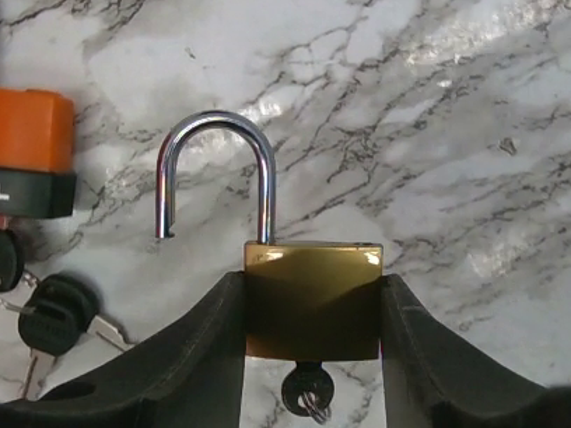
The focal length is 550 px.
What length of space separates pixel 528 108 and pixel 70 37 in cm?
16.5

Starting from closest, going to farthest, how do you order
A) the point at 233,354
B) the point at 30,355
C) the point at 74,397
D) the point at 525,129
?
1. the point at 74,397
2. the point at 233,354
3. the point at 525,129
4. the point at 30,355

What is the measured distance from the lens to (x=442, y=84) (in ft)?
0.628

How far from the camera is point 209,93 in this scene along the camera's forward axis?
200 mm

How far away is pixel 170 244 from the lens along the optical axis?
0.210 m

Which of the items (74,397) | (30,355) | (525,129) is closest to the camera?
(74,397)

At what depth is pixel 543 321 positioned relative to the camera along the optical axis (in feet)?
0.661

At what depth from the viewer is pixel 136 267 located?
21.3 cm

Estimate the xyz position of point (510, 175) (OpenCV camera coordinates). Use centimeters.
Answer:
(8.2, -1.4, 19.4)

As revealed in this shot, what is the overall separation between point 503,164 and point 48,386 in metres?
0.195

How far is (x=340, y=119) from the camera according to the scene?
197 millimetres

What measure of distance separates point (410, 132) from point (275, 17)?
0.206 feet

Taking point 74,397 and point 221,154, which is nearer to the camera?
point 74,397

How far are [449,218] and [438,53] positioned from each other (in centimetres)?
6.0

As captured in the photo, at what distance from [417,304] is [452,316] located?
3.81 inches

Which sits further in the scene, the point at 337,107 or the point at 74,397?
the point at 337,107

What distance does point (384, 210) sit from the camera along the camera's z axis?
20.1 cm

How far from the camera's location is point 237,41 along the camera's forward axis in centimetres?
19.6

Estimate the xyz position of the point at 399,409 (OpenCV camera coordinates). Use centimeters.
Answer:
(1.9, 3.3, 9.1)

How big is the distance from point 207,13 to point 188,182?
6.0cm

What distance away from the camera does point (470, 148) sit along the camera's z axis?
0.636 feet

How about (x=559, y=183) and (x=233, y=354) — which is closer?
(x=233, y=354)

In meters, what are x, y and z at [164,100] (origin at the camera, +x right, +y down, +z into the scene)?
(-0.043, -0.041, 0.202)
